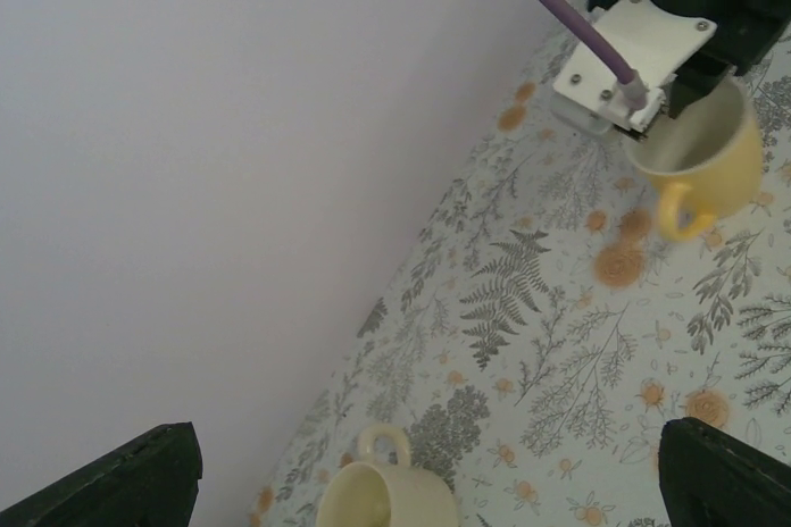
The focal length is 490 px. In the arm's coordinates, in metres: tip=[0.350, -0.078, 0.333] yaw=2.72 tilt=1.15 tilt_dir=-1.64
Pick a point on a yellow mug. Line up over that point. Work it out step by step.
Yellow mug: pixel (717, 167)
Going straight down, the gripper lands: below the image
Error right in the image ≈ 0.069 m
Error up in the image ≈ 0.225 m
Image right, in the arm's axes = (cos(yaw), sin(yaw)) = (cos(2.72), sin(2.72)) = (-0.912, 0.409)
Image up, in the arm's axes = (-sin(yaw), cos(yaw)) = (-0.409, -0.912)
Move = error right * image right + error up * image up = 0.069 * (-0.912, 0.409) + 0.225 * (-0.409, -0.912) = (-0.155, -0.177) m
Target = tip + move = (0.350, -0.078) + (-0.155, -0.177) = (0.195, -0.255) m
Distance to move = sqrt((-0.155)^2 + (-0.177)^2) = 0.235 m
Lined up before the move (within 0.02 m)? 0.235 >= 0.02, so no
